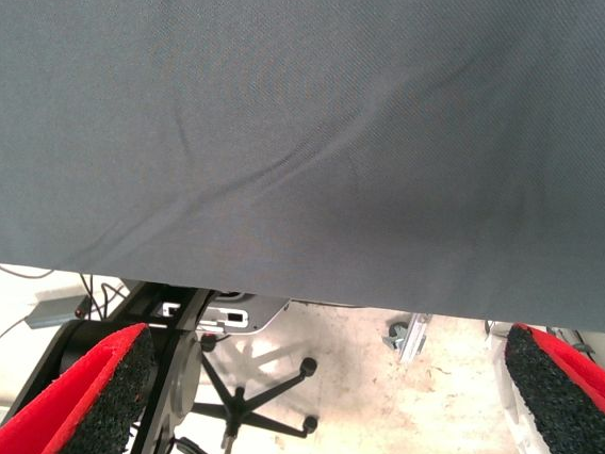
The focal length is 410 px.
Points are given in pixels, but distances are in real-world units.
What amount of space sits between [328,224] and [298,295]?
1.99 inches

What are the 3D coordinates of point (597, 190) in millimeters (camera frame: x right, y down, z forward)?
(136, -17, 192)

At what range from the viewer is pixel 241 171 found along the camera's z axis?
0.196 m

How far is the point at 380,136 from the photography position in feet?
0.603

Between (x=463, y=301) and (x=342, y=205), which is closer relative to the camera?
(x=342, y=205)

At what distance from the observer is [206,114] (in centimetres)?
18.2

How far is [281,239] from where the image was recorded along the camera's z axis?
216 mm

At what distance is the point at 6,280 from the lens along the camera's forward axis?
146.0 cm

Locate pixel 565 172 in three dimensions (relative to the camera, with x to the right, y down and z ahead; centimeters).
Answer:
(11.8, -2.5, 18.8)

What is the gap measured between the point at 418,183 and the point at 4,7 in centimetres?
18.8

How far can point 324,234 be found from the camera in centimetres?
21.3

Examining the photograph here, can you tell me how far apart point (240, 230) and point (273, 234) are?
0.68 inches

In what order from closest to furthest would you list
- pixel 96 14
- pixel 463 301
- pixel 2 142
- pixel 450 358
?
pixel 96 14 < pixel 2 142 < pixel 463 301 < pixel 450 358

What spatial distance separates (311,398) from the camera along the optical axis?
5.850 ft

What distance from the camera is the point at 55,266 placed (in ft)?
0.757

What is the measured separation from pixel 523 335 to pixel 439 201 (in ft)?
0.373

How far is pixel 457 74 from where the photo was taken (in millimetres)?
168

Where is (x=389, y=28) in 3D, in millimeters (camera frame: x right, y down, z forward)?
(33, -76, 160)

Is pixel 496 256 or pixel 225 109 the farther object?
pixel 496 256

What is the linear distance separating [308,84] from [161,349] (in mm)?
445

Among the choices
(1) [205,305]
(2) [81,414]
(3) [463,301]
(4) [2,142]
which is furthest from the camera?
(1) [205,305]

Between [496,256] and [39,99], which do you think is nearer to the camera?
[39,99]

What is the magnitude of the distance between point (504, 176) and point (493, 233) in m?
0.031
